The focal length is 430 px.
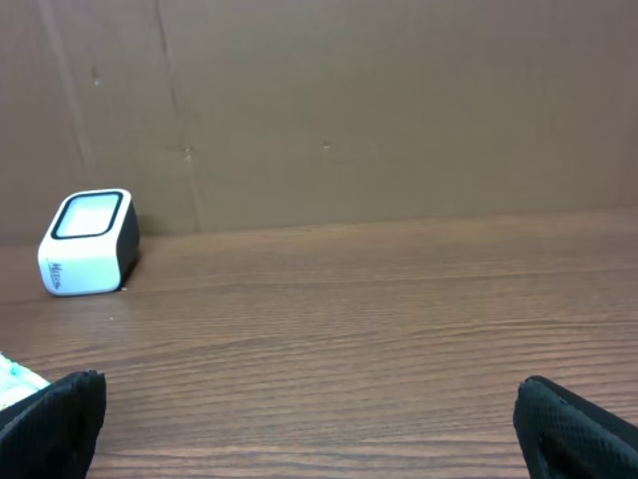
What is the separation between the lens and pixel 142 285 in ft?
1.673

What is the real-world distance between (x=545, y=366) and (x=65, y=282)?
19.43 inches

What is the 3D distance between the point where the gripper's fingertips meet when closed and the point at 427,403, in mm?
259

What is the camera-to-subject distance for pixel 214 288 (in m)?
0.493

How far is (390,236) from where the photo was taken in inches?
23.35

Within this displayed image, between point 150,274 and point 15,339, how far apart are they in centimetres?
15.6

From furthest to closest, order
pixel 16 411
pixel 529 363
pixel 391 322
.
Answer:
1. pixel 391 322
2. pixel 529 363
3. pixel 16 411

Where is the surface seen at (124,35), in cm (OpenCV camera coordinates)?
(-24.1, -25.3, 52.5)

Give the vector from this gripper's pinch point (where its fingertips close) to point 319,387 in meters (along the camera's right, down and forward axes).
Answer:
(0.002, 0.084, 0.249)

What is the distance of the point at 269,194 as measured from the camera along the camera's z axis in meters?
0.623

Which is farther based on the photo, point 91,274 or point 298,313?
point 91,274

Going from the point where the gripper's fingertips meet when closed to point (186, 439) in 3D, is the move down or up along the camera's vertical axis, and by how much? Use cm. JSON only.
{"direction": "down", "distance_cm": 10.9}

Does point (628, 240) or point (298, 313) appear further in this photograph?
point (628, 240)

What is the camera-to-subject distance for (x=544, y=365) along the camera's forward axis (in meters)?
0.352

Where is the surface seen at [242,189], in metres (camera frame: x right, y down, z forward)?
(-0.110, -0.072, 0.618)

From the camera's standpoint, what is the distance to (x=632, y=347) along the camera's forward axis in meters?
0.364

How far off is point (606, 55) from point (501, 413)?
48.9 cm

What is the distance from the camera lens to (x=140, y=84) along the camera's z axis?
0.552m

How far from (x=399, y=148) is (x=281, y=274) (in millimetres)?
243

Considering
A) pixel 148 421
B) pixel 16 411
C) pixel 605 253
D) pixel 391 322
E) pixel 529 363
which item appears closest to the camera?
pixel 16 411

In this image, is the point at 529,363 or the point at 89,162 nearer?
the point at 529,363

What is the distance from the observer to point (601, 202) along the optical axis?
25.21 inches

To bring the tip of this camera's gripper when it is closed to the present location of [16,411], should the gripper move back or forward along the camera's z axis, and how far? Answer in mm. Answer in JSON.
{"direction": "back", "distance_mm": 23}

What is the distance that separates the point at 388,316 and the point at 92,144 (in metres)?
0.462

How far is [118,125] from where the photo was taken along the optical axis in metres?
0.575

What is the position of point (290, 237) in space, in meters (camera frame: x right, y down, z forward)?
(-0.040, -0.003, 0.608)

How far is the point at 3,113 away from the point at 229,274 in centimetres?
38.3
